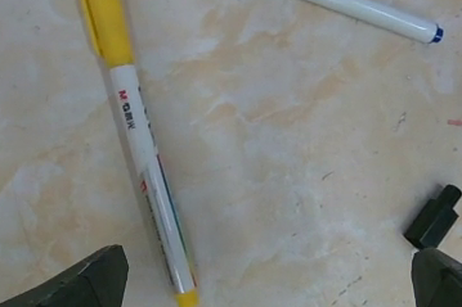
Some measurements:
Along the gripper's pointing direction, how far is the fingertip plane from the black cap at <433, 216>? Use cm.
6.4 centimetres
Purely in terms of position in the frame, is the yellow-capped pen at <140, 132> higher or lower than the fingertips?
Higher
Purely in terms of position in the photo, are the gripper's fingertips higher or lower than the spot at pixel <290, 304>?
Higher
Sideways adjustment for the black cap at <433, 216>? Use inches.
3.0 inches right
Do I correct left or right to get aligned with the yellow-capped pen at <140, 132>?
Left
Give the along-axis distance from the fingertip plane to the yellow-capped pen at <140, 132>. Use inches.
2.5 inches
